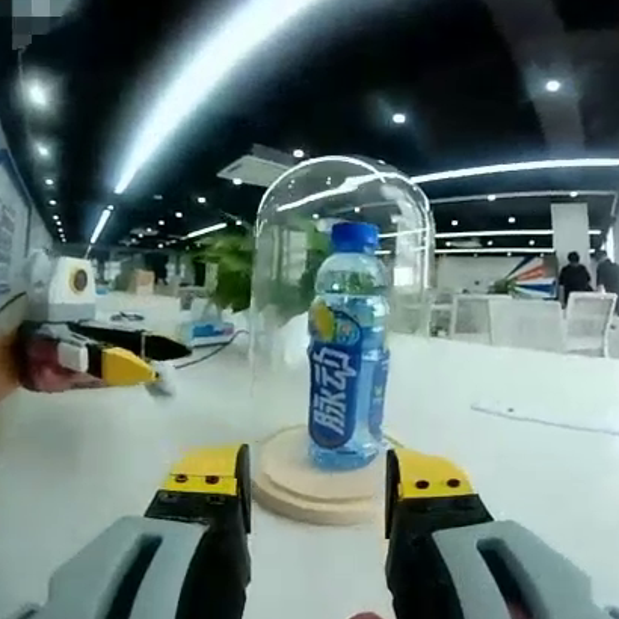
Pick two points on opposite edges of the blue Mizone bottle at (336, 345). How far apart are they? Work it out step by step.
Physical size ≈ 6.2 cm
Opposite edges: (308, 345), (386, 347)
Size in pixels = sqrt((386 - 308)^2 + (347 - 345)^2) = 78 px
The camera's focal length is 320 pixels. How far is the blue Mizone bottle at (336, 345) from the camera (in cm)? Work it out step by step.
Depth = focal length * physical size / size in pixels = 320 * 6.2 / 78 = 25.4 cm
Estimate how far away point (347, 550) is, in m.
0.16
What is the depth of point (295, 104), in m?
2.79
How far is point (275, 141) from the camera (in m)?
3.45
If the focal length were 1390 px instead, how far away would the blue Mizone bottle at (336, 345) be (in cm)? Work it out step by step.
Depth = focal length * physical size / size in pixels = 1390 * 6.2 / 78 = 110.5 cm
